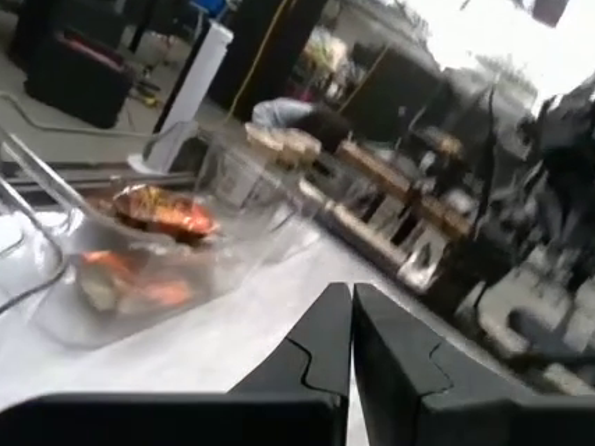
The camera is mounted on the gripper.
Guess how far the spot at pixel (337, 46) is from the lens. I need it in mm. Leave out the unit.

4646

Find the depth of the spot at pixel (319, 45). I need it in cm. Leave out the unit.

470

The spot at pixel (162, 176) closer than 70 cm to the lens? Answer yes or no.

Yes.

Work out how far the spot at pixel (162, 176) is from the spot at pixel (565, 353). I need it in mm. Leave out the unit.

632

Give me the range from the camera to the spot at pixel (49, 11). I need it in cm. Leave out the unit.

286

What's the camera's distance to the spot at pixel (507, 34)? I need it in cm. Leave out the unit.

413

